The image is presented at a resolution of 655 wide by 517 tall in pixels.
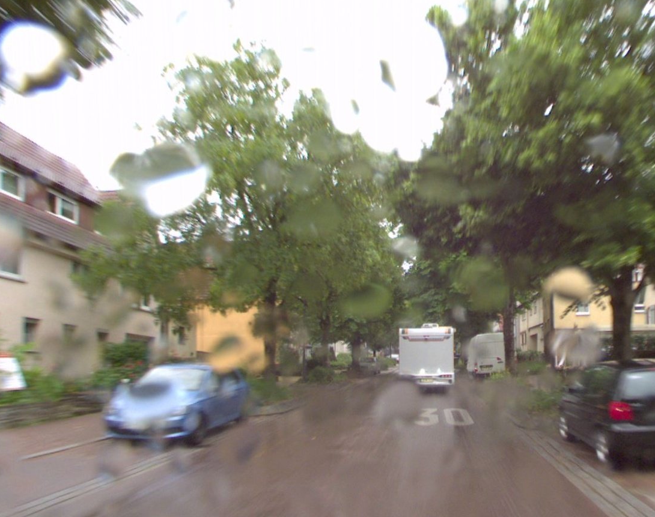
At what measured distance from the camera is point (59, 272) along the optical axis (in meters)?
22.2

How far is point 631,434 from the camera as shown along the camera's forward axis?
666 cm

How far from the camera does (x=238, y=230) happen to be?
19.4m

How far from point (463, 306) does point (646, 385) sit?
94.8 feet

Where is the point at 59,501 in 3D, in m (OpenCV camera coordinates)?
(-2.91, 2.68, 6.70)

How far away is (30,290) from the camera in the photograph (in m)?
20.6

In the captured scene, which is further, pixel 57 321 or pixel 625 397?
pixel 57 321

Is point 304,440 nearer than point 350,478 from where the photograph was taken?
No

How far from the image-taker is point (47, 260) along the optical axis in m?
21.6

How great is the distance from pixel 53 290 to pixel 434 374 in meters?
13.8

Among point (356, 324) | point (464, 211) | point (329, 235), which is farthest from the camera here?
point (356, 324)

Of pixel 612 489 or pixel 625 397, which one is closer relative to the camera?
pixel 612 489

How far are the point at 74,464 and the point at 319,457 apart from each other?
3646mm

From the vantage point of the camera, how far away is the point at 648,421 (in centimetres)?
658

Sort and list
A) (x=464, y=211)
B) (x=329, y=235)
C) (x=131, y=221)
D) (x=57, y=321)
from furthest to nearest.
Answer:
(x=57, y=321) > (x=131, y=221) > (x=329, y=235) > (x=464, y=211)

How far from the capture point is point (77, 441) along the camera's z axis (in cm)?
1095

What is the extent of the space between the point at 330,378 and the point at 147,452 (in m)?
19.1

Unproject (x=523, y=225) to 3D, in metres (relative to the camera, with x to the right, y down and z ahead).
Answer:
(4.13, -0.69, 11.82)

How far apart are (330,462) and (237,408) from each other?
5.36 metres

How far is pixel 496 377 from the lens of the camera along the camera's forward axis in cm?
2195

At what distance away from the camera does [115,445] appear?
10.6m

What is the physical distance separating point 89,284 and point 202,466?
12.7m

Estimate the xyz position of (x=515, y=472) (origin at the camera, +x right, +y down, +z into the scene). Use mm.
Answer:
(2399, 2654, 6815)
